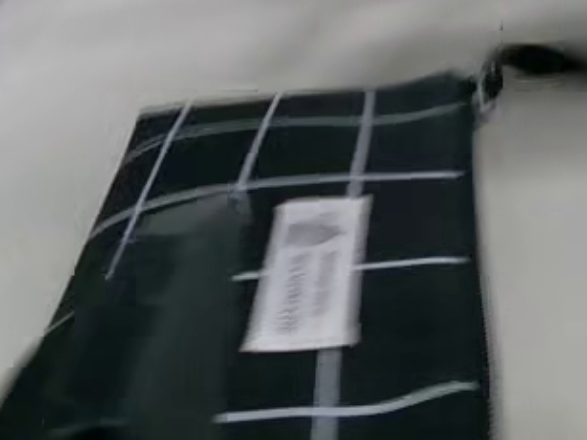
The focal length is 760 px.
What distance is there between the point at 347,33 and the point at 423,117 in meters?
0.098

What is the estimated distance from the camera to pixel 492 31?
0.310 m

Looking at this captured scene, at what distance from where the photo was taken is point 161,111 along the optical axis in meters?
0.319

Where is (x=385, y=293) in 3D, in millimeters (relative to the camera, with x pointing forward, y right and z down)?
(206, 25, 20)

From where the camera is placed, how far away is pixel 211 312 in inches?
3.60

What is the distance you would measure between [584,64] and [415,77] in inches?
2.55

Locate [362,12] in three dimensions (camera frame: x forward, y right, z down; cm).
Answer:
(36.1, 3.3, -10.0)

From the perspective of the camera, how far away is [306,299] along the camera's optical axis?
212mm

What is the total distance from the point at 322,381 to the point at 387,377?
0.016 metres

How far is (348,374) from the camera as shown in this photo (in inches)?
7.42

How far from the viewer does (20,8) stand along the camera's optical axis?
511 mm

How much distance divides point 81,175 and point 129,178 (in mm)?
38

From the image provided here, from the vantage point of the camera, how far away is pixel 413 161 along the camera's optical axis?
24.7cm

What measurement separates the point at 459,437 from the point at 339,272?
64mm

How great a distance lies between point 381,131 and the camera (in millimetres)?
264

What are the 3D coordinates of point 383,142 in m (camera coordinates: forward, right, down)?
(0.258, 0.030, -0.027)

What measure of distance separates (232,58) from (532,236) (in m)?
0.191

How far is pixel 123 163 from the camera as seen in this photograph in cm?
29.1
